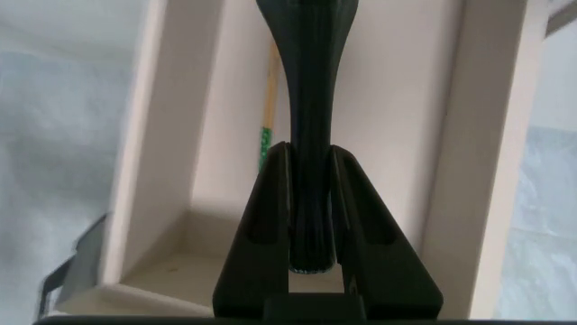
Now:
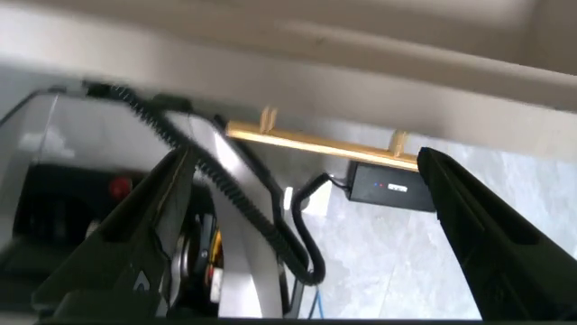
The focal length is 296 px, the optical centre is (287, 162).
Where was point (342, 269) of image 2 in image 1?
out of view
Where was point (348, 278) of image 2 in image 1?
out of view
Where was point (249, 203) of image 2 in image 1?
out of view
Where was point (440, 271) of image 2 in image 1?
out of view
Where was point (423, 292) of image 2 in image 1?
out of view
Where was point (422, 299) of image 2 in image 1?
out of view
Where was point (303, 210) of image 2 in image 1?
out of view
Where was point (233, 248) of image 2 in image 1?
out of view
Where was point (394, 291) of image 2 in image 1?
out of view
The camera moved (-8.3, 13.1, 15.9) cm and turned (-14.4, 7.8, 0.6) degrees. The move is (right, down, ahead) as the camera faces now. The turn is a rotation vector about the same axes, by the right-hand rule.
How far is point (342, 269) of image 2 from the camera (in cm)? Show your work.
In image 1: out of view, so can't triangulate
Estimated depth ≈ 76.0 cm
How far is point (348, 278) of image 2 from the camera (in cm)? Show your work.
In image 1: out of view, so can't triangulate
Estimated depth ≈ 77.0 cm
